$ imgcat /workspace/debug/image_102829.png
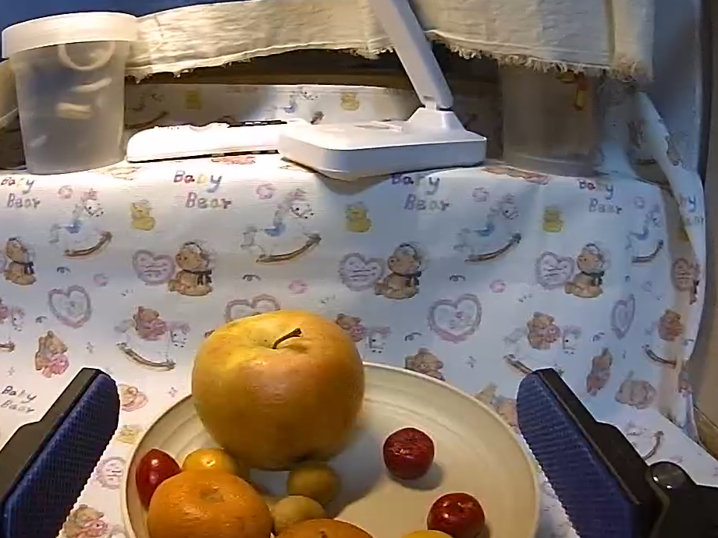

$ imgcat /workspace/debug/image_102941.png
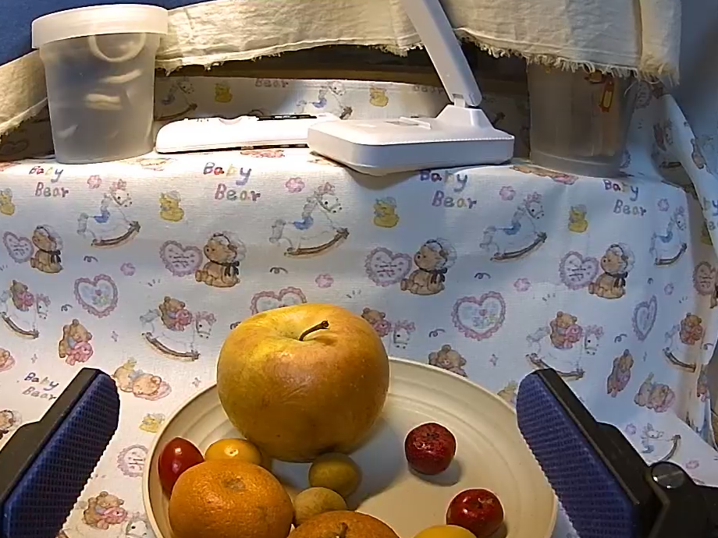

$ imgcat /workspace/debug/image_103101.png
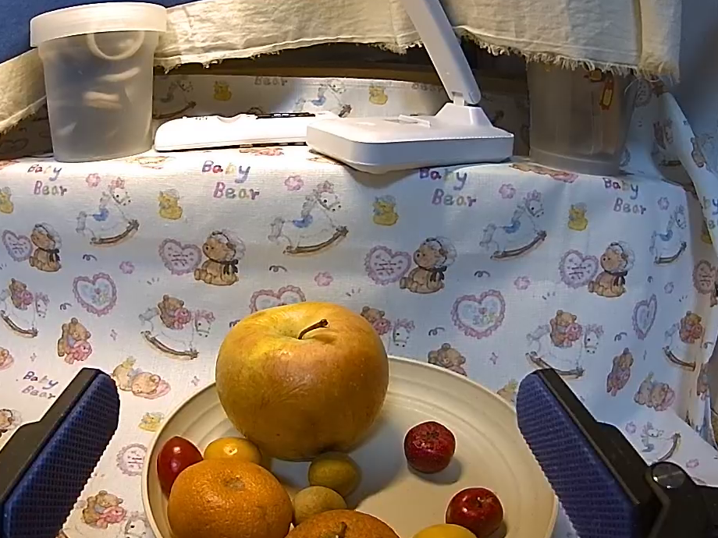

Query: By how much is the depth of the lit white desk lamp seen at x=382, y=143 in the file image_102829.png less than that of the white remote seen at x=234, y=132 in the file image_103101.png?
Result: 58 mm
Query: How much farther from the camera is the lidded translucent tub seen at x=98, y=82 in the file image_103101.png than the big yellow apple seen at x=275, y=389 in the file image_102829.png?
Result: 89 mm
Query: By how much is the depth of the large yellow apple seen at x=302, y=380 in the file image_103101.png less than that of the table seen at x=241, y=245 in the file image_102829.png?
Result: 90 mm
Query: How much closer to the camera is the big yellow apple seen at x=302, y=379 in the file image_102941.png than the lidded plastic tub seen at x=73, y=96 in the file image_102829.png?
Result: 80 mm
